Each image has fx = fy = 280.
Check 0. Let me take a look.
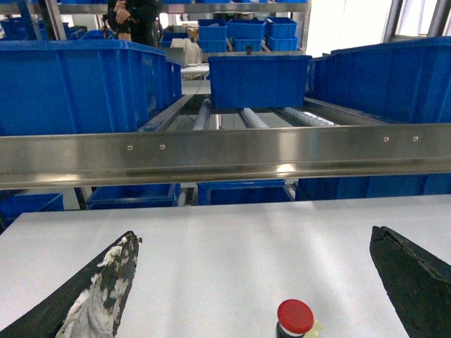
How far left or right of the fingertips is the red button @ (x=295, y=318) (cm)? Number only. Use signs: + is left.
-5.9

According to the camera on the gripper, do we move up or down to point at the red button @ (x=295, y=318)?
down

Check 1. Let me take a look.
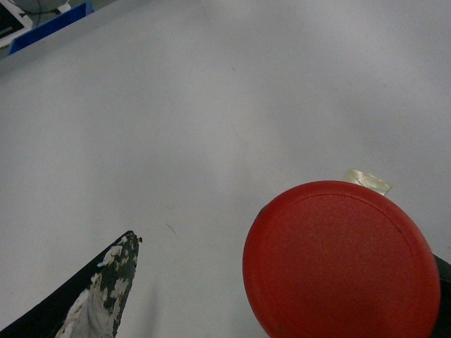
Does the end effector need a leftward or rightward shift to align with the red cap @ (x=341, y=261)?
right

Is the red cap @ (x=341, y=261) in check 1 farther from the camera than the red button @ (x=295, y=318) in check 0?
no

